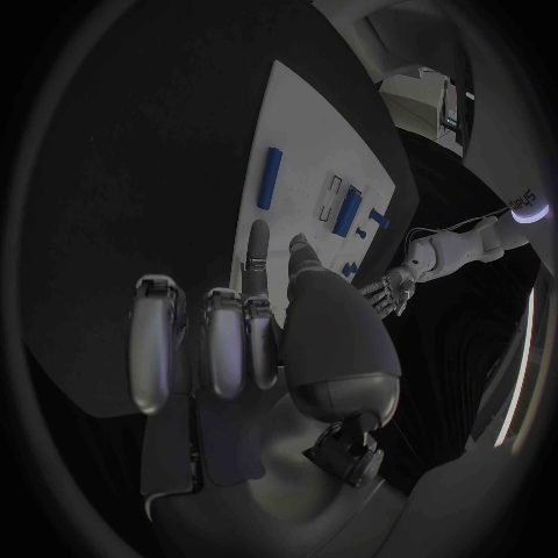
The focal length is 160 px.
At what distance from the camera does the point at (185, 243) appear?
The distance between the lens and the point at (185, 243) is 146 mm.
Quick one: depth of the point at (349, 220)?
The estimated depth of the point at (349, 220) from the camera is 225 mm.
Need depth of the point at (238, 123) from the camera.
Along the camera's viewing axis, the point at (238, 123) is 114 mm out.
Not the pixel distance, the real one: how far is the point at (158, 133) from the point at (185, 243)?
Between the point at (158, 133) and the point at (185, 243), the distance is 90 mm.
